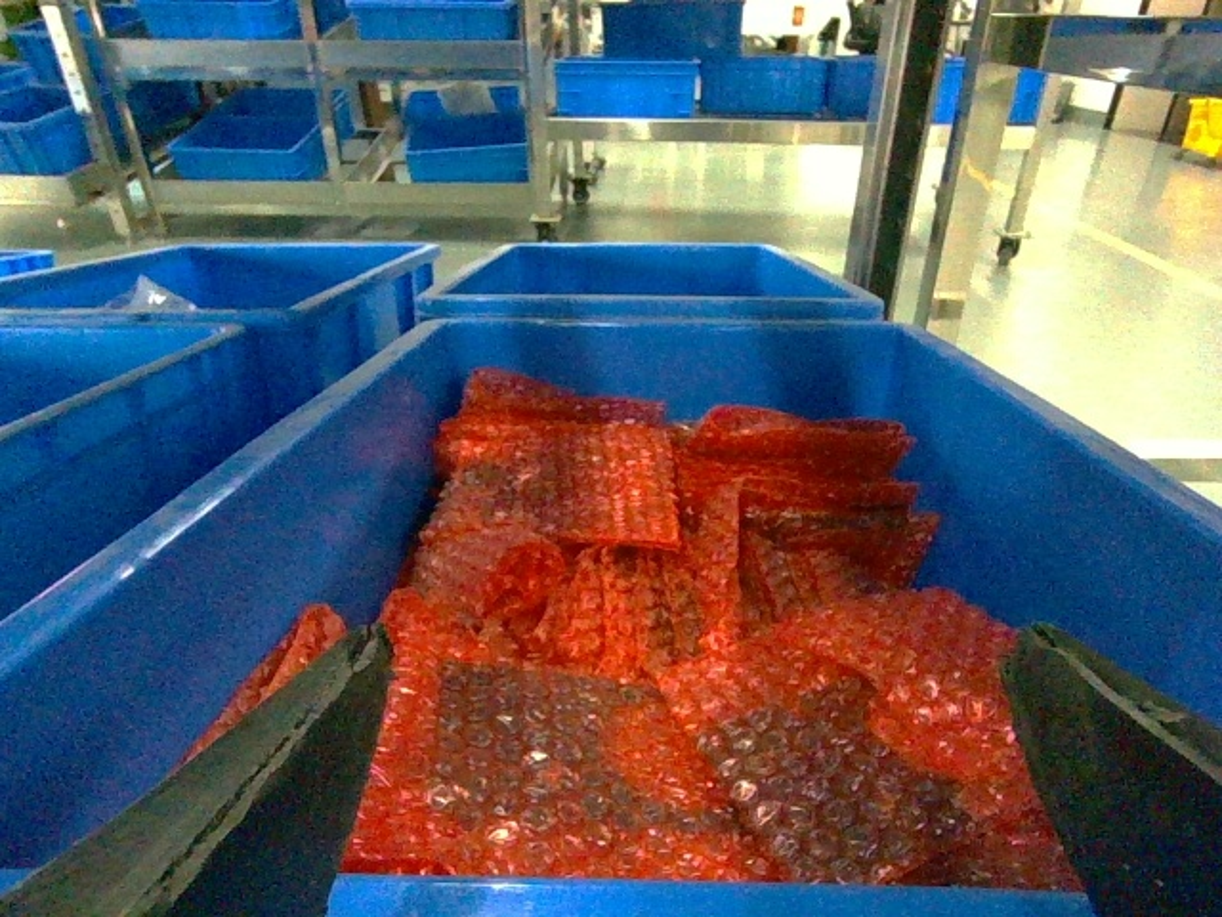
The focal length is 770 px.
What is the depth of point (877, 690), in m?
0.269
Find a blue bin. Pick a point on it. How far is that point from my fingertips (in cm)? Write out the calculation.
Where the fingertips would meet: pixel (693, 647), depth ≈ 10.1 cm
Blue bin: pixel (524, 281), depth ≈ 95.2 cm
Ahead = object depth - fingertip depth = 95.2 - 10.1 = 85.1 cm
Right of the fingertips ≈ -13.5 cm
Down from the fingertips ≈ -26.3 cm
Distance = √(ahead² + right² + down²) = √(85.1² + (-13.5)² + (-26.3)²) = 90.1 cm
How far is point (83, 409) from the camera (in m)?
0.376
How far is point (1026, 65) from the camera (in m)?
0.693
